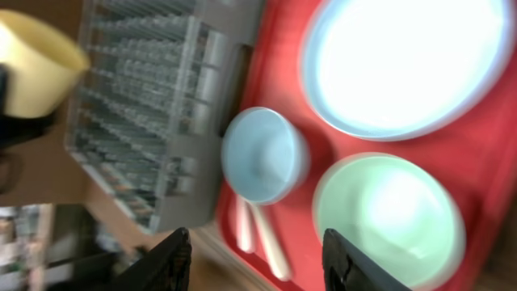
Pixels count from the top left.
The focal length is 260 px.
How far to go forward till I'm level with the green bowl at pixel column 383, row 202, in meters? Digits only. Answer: 0.151
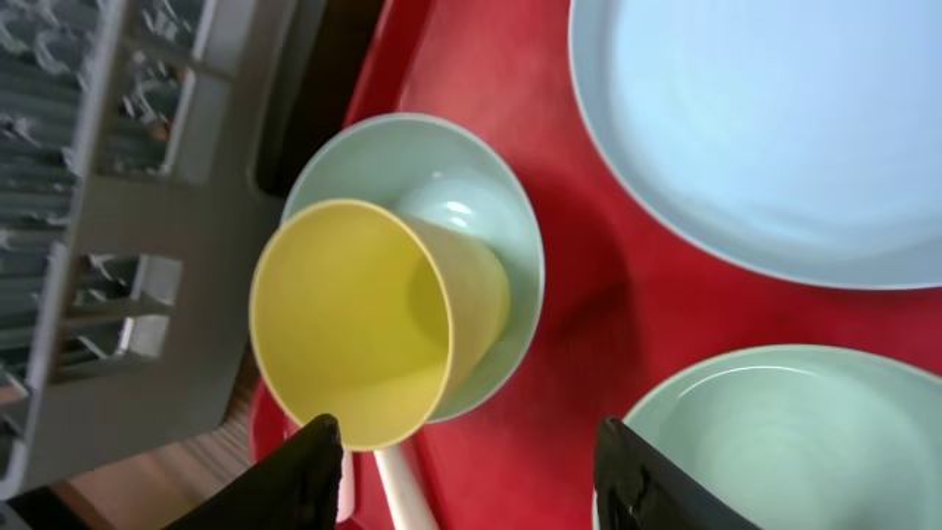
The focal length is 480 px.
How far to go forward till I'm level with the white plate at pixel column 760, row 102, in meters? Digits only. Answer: 0.109
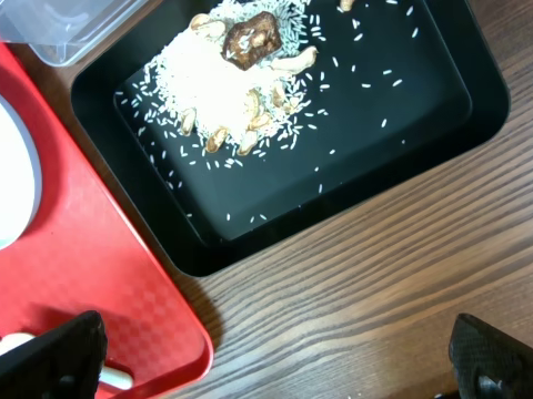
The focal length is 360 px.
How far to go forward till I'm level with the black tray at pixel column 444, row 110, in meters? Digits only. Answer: 0.190
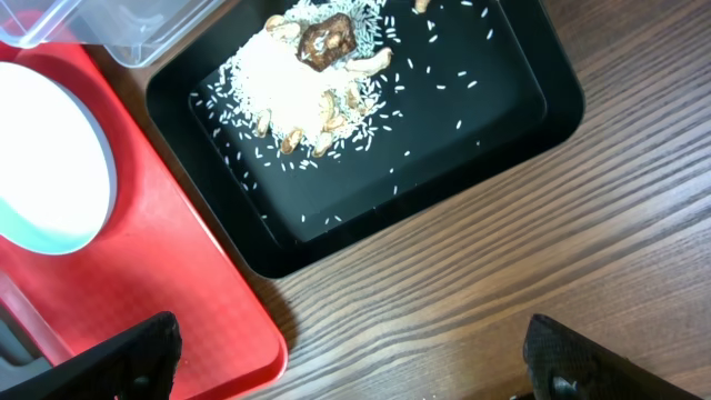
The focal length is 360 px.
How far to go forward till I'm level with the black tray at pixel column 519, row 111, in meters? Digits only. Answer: 0.190
